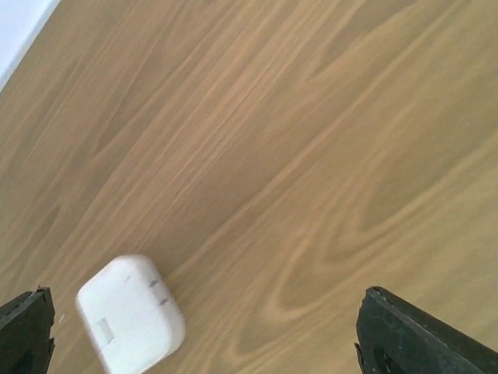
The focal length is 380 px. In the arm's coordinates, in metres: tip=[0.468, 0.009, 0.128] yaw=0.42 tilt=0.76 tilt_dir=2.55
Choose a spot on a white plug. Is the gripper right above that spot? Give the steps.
White plug: pixel (129, 316)
Spot straight below the gripper: (302, 276)
Gap right in the picture ≈ -0.098 m
Gap up in the picture ≈ -0.024 m
Picture right, in the arm's axes = (cos(yaw), sin(yaw)) = (cos(0.42), sin(0.42)) = (0.913, 0.408)
Picture up, in the arm's axes = (-sin(yaw), cos(yaw)) = (-0.408, 0.913)
Move = gap right * picture right + gap up * picture up = -0.098 * (0.913, 0.408) + (-0.024) * (-0.408, 0.913) = (-0.080, -0.062) m
Goal = tip + move = (0.468, 0.009) + (-0.080, -0.062) = (0.388, -0.053) m
Length of the move = sqrt((-0.080)^2 + (-0.062)^2) = 0.101 m
Lined up (within 0.02 m)? 0.101 >= 0.02, so no
